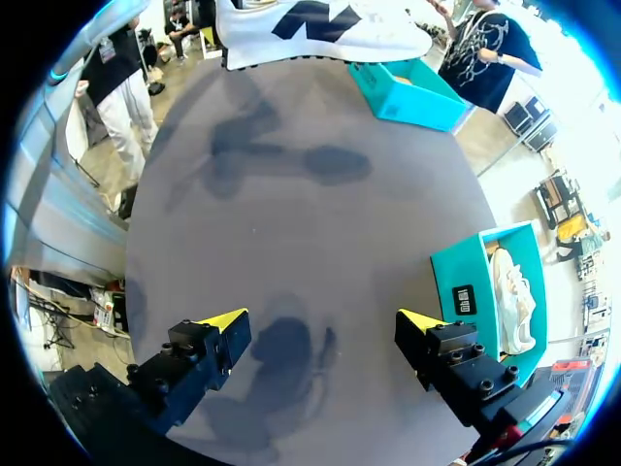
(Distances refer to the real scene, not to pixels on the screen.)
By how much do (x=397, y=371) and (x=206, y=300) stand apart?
365 mm

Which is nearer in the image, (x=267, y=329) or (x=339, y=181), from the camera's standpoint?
(x=267, y=329)

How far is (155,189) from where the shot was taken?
332 mm

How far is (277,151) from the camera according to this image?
0.408 metres

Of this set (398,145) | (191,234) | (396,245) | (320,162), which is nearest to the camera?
(191,234)

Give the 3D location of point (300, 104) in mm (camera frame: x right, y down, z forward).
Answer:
(-66, -372, 476)

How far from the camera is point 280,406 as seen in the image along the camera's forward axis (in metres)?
0.255

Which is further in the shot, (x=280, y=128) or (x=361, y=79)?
(x=361, y=79)

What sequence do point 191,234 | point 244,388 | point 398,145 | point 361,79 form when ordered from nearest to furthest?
point 244,388
point 191,234
point 398,145
point 361,79

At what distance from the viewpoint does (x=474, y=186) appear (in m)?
0.501

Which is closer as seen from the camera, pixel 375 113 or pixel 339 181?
pixel 339 181

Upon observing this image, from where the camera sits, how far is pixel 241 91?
46.9 centimetres

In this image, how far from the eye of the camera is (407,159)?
468 mm

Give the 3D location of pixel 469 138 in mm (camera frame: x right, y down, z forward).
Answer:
(1959, -1355, 1999)

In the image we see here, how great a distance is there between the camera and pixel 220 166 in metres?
0.375

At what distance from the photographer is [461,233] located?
428mm

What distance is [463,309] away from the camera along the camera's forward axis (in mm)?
296

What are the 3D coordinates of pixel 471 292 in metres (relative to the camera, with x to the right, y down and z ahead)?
(0.255, 0.094, 0.279)

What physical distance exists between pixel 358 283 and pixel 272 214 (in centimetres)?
19.8

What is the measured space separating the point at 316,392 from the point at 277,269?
0.227 meters

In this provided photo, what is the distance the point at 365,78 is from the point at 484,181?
2140 mm

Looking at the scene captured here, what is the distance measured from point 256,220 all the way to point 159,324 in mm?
277

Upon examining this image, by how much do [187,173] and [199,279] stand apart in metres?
0.235
